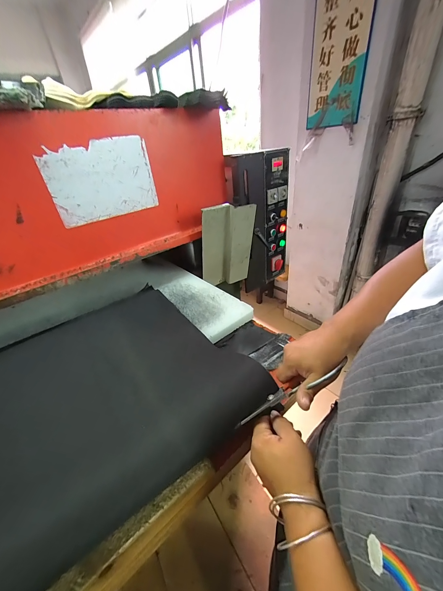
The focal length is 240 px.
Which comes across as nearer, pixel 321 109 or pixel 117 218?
pixel 117 218

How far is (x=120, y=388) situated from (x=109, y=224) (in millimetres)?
412

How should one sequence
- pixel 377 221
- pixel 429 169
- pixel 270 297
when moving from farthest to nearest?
1. pixel 270 297
2. pixel 377 221
3. pixel 429 169

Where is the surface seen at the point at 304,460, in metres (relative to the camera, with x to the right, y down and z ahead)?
(0.100, 0.198, 0.292)

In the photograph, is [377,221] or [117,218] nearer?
[117,218]

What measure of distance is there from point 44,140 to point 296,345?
610 millimetres

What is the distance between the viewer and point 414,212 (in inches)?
53.41

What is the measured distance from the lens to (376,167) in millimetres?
1432

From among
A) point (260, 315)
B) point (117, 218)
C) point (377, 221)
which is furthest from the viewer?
point (260, 315)

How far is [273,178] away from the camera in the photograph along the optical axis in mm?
862

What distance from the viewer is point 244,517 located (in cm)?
97.7

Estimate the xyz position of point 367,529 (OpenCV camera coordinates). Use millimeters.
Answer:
(94, 149, 155)

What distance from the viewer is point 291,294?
2032mm

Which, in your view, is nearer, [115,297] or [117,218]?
[117,218]

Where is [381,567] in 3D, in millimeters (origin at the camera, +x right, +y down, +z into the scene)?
(92, 155, 139)

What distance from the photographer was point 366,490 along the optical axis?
0.17 meters

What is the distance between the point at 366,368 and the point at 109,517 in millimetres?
310

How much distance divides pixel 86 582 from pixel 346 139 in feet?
5.59

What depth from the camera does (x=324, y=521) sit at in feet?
0.81

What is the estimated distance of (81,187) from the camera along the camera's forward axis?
550mm

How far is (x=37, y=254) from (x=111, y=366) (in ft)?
1.03

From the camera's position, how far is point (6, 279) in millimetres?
526

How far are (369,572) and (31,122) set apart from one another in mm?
732
